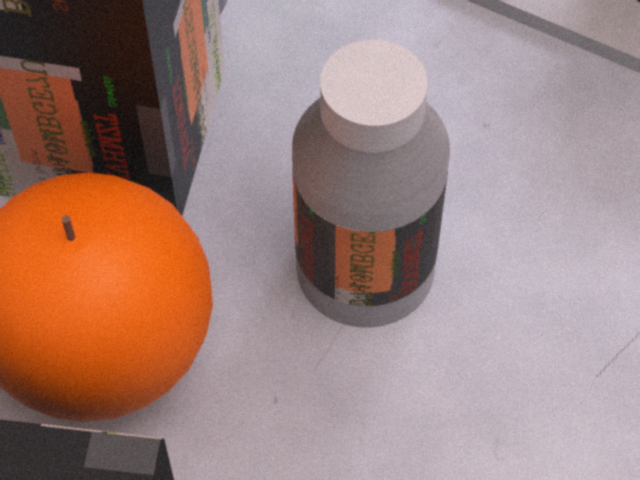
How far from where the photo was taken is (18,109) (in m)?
0.458

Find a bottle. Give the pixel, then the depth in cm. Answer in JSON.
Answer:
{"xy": [369, 186], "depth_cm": 41.5}

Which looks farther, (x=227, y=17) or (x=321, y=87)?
(x=227, y=17)

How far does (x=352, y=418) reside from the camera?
18.26 inches

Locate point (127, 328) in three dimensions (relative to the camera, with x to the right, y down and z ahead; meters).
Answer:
(-0.055, 0.025, 0.414)

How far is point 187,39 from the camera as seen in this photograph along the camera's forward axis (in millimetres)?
464

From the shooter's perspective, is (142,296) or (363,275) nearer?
(142,296)

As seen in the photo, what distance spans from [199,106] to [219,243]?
1.88 inches

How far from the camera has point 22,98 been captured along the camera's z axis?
45.2 cm

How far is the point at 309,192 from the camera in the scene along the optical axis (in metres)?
0.426

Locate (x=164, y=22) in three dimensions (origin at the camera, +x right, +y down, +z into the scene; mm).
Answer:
(-46, -64, 429)

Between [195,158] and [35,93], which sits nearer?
[35,93]

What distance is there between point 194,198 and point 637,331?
158mm

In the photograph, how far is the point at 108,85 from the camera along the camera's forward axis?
437mm

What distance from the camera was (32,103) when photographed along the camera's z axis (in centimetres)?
45.4

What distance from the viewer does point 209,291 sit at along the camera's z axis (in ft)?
1.448

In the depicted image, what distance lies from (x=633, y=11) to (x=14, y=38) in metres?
0.237

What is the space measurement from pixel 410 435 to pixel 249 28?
0.573 feet
